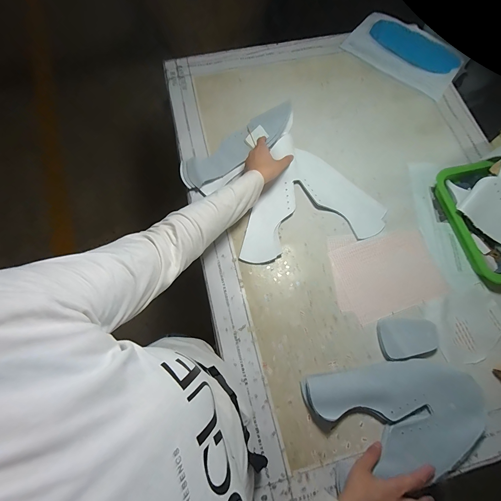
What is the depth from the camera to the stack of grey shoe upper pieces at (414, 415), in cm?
46.5
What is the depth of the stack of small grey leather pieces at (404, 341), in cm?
51.5
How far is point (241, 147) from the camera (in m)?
0.611
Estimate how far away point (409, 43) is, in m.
0.754
